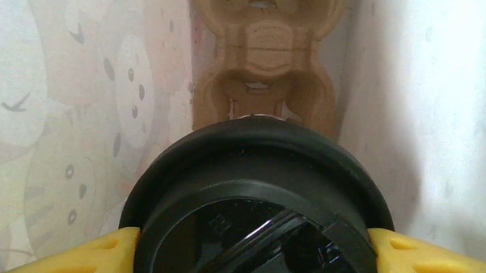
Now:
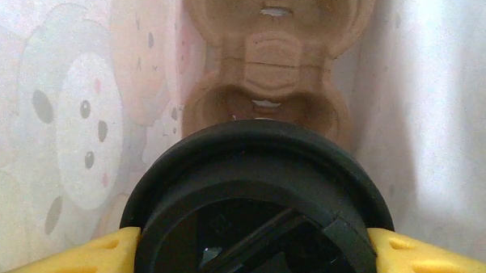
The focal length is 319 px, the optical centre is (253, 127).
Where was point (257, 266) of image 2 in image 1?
moved
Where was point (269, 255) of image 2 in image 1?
moved
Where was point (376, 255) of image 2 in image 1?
on the gripper
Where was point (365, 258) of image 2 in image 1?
on the gripper
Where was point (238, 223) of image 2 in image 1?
moved
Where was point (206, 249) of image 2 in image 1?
moved
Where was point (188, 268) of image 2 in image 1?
moved
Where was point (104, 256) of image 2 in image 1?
on the gripper
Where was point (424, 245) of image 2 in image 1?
on the gripper
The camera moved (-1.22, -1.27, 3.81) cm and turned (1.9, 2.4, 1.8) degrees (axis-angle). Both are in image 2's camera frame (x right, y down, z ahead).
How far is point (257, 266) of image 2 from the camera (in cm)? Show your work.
Match in image 1: it moved, so can't triangulate
Depth by eye: about 8.2 cm
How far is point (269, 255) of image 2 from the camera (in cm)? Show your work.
Match in image 1: it moved, so can't triangulate
Depth by eye: about 8.1 cm
